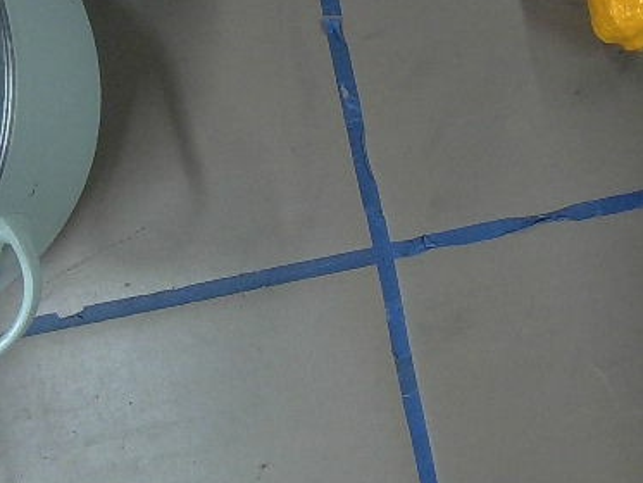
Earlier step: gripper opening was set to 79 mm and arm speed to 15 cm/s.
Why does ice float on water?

Ice floats because it is less dense than liquid water.

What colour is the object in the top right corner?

Yellow-orange

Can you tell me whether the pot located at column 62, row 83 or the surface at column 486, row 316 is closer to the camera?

pot located at column 62, row 83

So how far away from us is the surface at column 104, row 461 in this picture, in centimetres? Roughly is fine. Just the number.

47

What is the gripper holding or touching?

No gripper is visible in the photo, and nothing is seen being held.

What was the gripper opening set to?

The gripper opening was set to 79 mm.

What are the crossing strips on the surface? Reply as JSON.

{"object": "tape"}

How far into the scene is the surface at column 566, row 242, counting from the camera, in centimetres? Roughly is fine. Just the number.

45

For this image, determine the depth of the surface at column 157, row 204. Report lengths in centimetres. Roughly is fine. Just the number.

45

